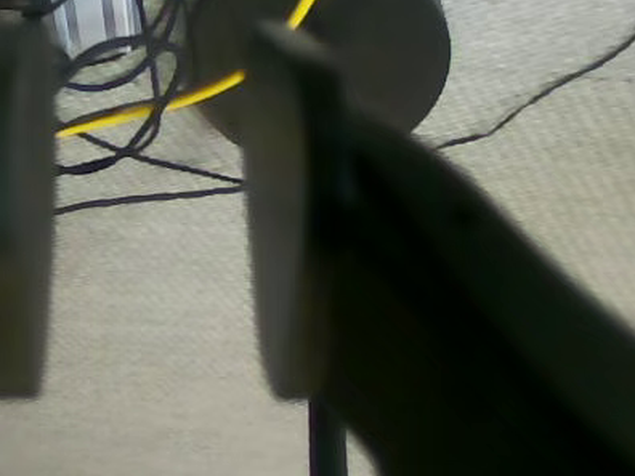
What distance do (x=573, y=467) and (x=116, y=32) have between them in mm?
677

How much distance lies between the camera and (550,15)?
0.710m

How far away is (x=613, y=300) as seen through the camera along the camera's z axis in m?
0.963

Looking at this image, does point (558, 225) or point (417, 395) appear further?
point (558, 225)

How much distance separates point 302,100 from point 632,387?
4.3 centimetres

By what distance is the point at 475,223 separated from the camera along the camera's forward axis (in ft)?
0.272

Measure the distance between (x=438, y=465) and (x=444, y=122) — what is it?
718 millimetres

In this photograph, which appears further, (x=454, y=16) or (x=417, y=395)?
(x=454, y=16)

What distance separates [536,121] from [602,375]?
746mm

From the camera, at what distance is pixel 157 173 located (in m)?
0.829

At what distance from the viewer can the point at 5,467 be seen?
4.125ft

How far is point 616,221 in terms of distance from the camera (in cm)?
88.0

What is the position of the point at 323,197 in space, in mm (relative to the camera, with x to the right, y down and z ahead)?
(0, -4, 90)

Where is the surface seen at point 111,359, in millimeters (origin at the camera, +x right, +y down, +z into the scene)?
(-251, 147, 1060)

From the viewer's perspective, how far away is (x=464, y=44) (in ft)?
2.377

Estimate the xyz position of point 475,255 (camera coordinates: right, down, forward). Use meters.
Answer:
(0.013, 0.001, 0.078)

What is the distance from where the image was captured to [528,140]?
803 mm

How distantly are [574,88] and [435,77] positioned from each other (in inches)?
4.74

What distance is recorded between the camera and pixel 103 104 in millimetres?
749
